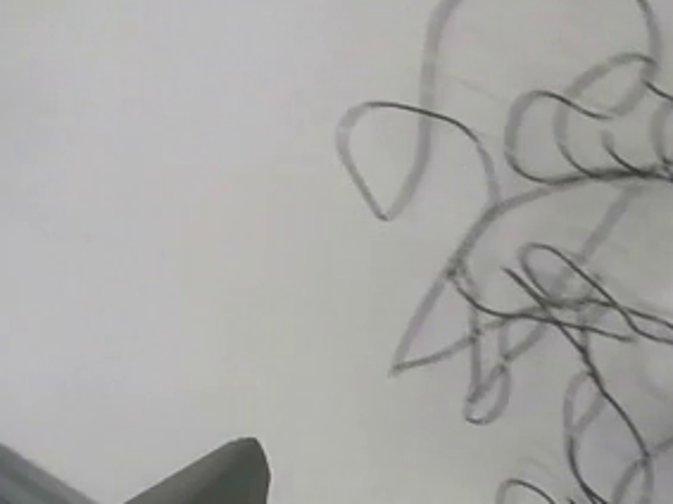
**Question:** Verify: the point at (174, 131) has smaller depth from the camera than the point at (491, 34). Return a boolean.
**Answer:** False

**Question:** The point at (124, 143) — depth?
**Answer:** Roughly 482 mm from the viewpoint.

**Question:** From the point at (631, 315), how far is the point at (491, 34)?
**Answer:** ~131 mm

